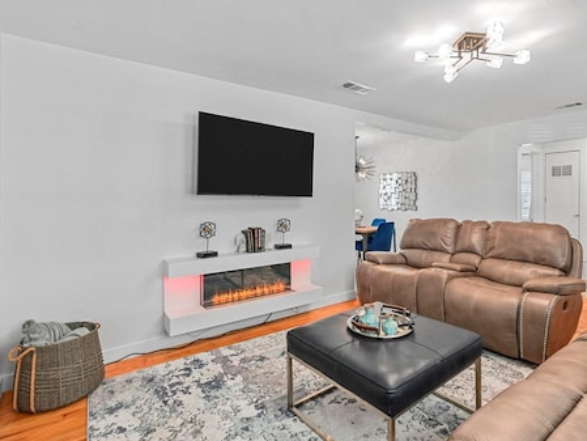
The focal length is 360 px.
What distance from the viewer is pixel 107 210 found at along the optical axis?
297cm

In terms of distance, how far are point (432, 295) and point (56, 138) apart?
3239mm

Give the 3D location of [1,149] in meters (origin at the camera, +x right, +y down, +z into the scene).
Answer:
(-1.91, -0.48, 2.60)

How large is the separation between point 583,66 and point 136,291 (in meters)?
4.13

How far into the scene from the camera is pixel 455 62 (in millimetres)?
2432

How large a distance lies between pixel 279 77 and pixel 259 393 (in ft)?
8.37

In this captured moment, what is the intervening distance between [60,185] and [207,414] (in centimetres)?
190

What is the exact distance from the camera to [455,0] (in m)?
1.84

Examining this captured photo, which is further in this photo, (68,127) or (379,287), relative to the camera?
(379,287)

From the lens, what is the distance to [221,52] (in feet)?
9.02

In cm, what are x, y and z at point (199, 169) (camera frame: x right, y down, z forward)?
(-80, -45, 321)

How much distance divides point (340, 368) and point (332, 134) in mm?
2947

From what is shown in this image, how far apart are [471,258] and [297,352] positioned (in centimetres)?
225

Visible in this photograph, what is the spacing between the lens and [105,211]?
2960 millimetres

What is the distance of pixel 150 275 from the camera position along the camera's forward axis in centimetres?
317

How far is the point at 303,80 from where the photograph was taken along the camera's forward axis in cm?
328

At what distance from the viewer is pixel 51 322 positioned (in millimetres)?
2732

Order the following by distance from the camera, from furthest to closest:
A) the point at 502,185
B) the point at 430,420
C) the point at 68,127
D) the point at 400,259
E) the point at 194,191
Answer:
1. the point at 502,185
2. the point at 400,259
3. the point at 194,191
4. the point at 68,127
5. the point at 430,420

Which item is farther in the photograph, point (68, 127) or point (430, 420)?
point (68, 127)

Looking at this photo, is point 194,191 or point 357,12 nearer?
point 357,12

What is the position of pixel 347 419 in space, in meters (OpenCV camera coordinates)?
(0.32, 1.12, 2.06)

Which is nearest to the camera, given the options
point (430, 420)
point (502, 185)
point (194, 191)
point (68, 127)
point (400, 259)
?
point (430, 420)

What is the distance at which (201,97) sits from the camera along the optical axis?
331 cm
